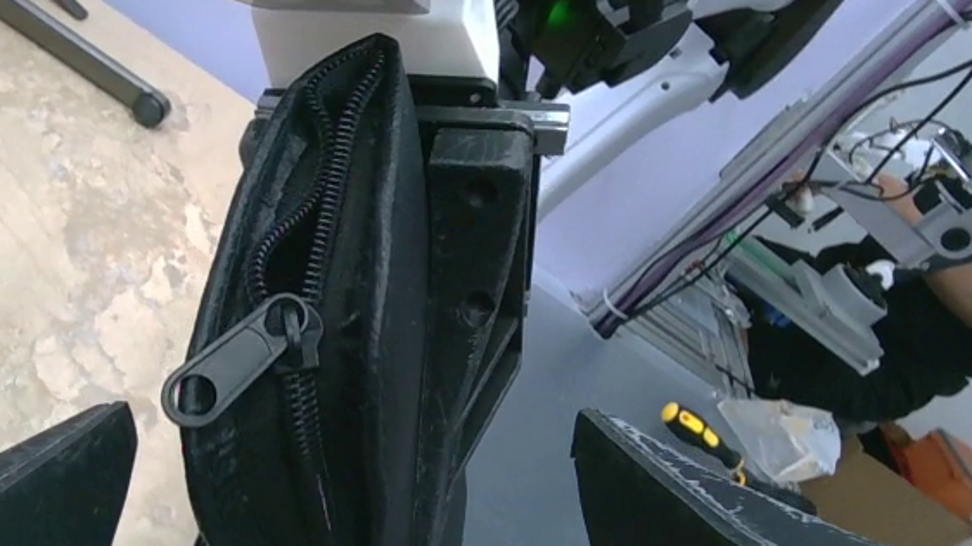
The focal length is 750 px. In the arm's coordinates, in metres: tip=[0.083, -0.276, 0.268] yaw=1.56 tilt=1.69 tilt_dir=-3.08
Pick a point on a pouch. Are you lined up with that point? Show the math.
Pouch: at (294, 394)
Where the gripper would land if it went straight down: (350, 423)
Error right in the picture ≈ -0.018 m
Error up in the picture ≈ -0.011 m (as if seen from straight overhead; perspective puts the point's pixel above the landing spot)
Picture right, in the arm's axes = (cos(yaw), sin(yaw)) = (cos(1.56), sin(1.56)) = (0.011, 1.000)
Picture up, in the arm's axes = (-sin(yaw), cos(yaw)) = (-1.000, 0.011)
Move = error right * picture right + error up * picture up = -0.018 * (0.011, 1.000) + (-0.011) * (-1.000, 0.011) = (0.011, -0.018) m
Target = tip + move = (0.083, -0.276) + (0.011, -0.018) = (0.094, -0.294) m
Length of the move = sqrt(0.011^2 + (-0.018)^2) = 0.021 m
Lined up (within 0.02 m)? 0.021 >= 0.02, so no
